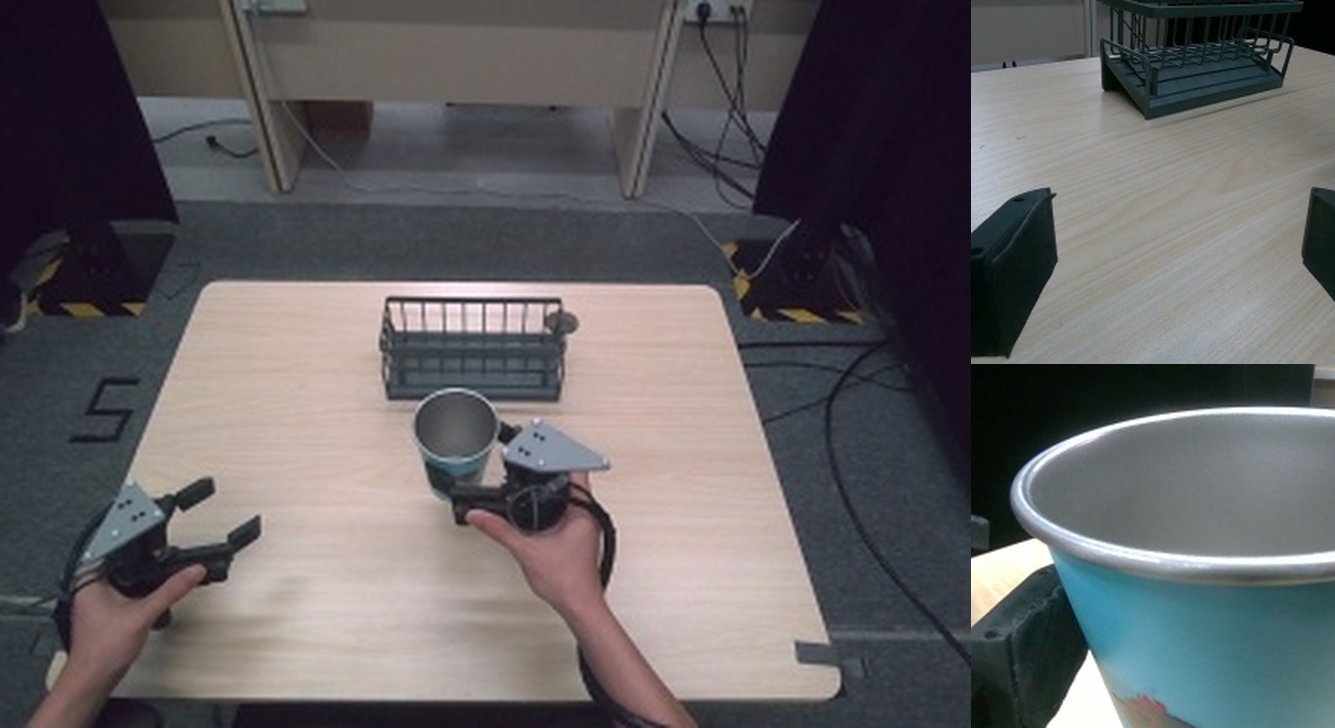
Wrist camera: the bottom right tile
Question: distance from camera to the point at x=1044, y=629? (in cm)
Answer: 7.7cm.

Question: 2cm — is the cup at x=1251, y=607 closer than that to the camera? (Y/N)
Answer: N.

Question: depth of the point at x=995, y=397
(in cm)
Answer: 79.0cm.

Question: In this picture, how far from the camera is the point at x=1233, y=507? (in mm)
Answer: 124mm.

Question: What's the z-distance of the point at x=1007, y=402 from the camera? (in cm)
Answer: 80.7cm.

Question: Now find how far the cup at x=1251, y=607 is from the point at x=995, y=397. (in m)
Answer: 0.855m.

